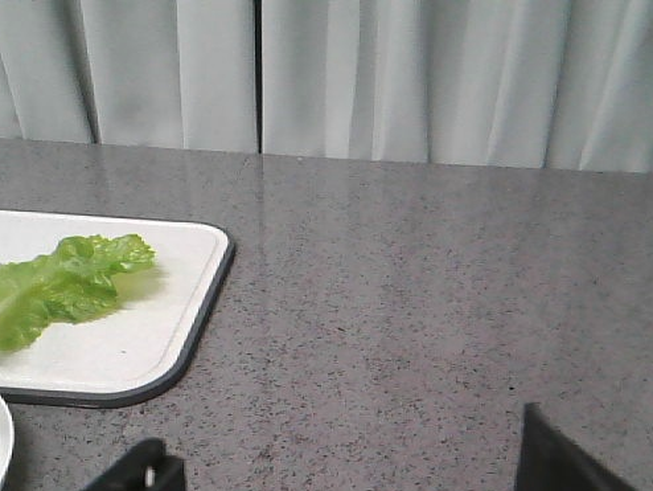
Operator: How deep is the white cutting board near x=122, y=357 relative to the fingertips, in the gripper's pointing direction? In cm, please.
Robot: 28.8 cm
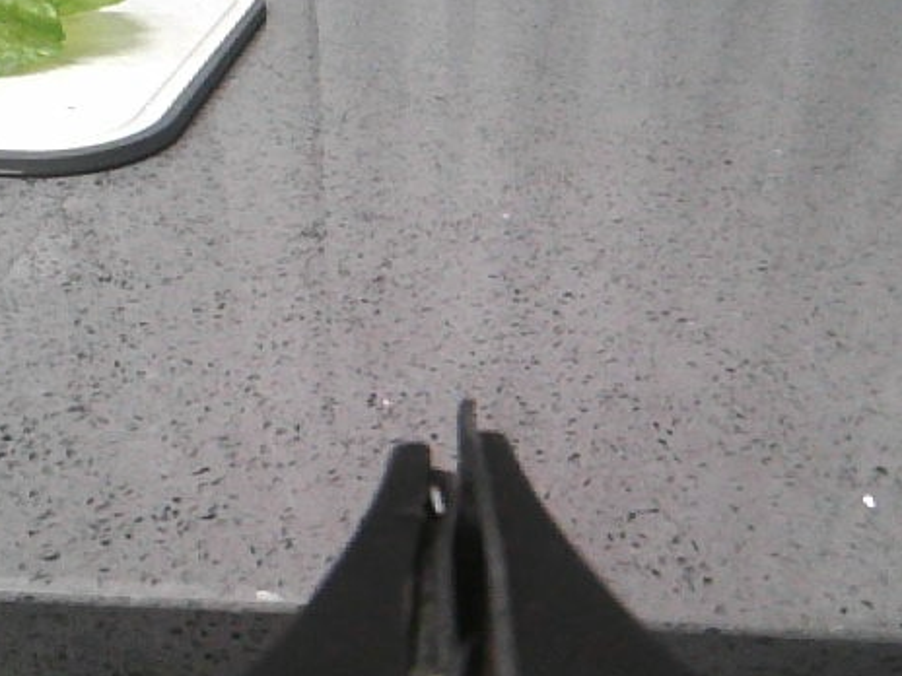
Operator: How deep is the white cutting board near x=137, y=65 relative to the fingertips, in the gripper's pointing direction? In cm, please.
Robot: 32.5 cm
